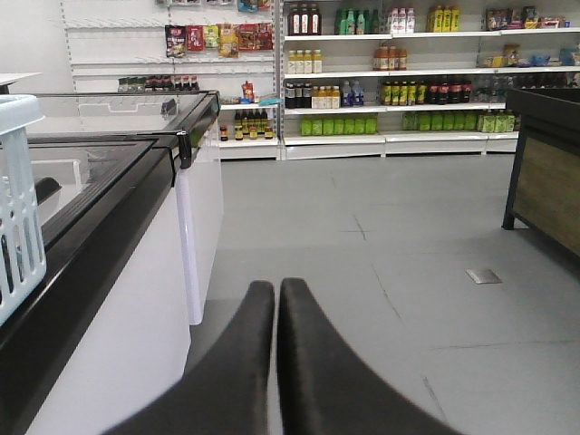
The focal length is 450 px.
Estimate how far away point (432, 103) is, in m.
4.076
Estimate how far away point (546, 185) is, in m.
2.163
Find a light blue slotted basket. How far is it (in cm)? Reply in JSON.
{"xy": [17, 208], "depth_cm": 34.0}
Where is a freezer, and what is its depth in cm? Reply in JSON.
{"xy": [101, 195], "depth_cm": 63.3}
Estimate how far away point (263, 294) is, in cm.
10.5
